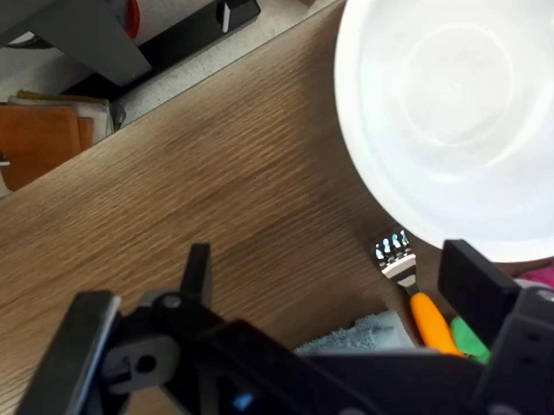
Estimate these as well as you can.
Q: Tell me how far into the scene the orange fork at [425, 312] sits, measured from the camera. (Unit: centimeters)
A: 31.7 centimeters
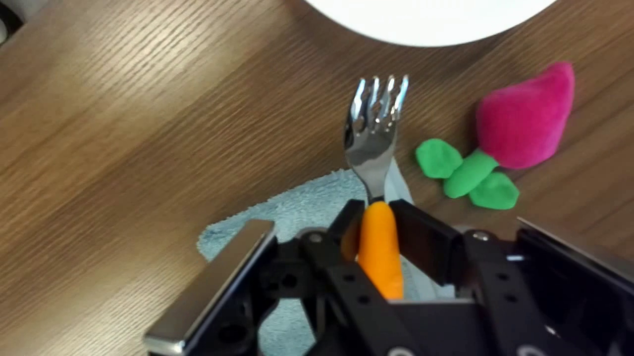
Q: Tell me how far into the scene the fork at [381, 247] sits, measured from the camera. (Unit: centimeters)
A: 13.6 centimeters
